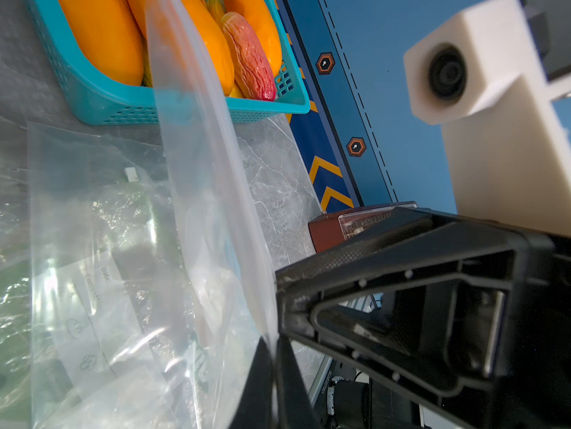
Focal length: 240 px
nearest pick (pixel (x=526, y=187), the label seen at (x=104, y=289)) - Pixel (x=526, y=187).
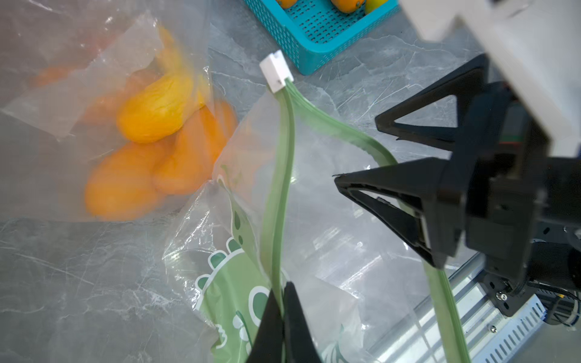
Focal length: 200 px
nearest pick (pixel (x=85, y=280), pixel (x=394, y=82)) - Pixel (x=85, y=280).
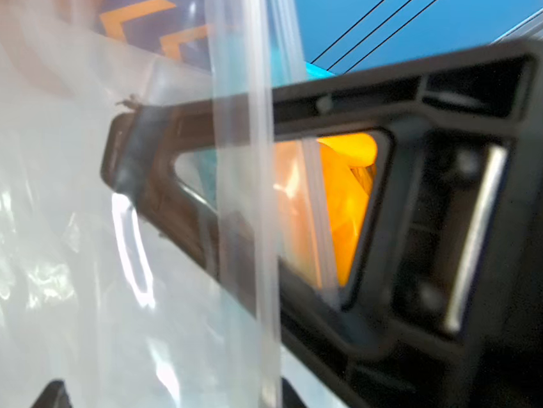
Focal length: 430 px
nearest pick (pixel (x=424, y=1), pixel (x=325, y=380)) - Pixel (x=325, y=380).
